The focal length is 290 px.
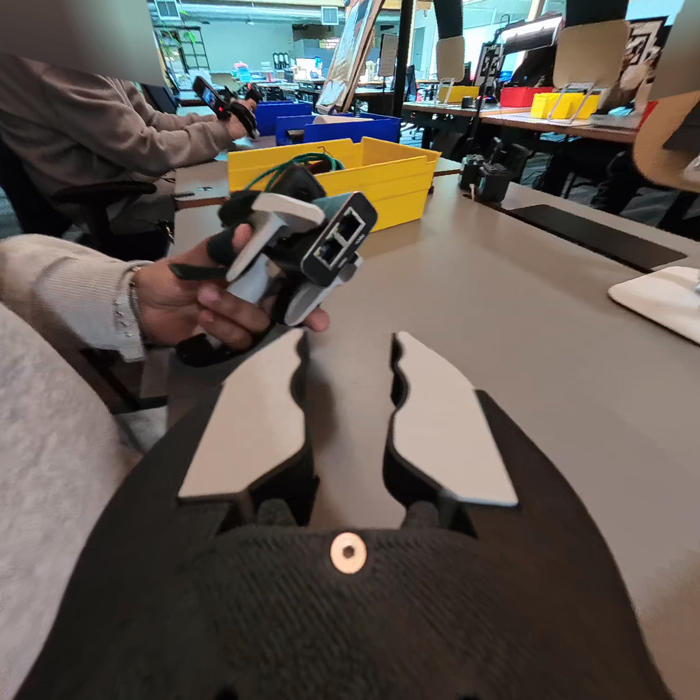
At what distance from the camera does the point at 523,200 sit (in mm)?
614

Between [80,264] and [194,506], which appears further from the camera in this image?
[80,264]

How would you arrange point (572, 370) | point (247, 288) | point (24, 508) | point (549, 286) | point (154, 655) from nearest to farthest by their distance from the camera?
1. point (154, 655)
2. point (24, 508)
3. point (247, 288)
4. point (572, 370)
5. point (549, 286)

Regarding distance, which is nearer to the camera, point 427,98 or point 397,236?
point 397,236

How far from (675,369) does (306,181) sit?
0.377m

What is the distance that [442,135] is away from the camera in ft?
8.922

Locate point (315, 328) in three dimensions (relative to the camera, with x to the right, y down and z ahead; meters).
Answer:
(-0.027, -0.016, 0.226)

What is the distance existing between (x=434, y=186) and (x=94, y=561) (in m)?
0.805

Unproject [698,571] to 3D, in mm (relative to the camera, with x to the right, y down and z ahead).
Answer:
(188, 120, 159)

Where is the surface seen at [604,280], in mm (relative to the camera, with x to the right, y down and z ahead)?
(328, -90, 379)

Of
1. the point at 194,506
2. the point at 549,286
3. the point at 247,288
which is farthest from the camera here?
the point at 549,286

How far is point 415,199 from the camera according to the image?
0.501 metres

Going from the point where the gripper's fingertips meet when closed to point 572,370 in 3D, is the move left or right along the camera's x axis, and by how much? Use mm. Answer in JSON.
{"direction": "right", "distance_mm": 202}

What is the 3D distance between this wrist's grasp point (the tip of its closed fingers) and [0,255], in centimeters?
29.6

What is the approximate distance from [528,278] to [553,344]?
132 mm

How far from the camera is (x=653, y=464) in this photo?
0.663 ft

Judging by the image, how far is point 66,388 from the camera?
0.190 m

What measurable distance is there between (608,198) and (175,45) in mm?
6616

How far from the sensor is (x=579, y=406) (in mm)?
237

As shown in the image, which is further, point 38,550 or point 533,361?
point 533,361

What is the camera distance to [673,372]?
26.4 centimetres

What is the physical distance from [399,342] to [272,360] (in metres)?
0.051

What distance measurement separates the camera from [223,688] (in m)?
0.037

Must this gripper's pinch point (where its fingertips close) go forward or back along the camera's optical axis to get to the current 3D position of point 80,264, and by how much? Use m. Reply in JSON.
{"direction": "forward", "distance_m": 0.087}

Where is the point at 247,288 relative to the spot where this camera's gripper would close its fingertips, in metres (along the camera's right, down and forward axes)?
(-0.076, -0.038, 0.072)

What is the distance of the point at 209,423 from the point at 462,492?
0.215 feet

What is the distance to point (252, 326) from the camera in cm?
22.3
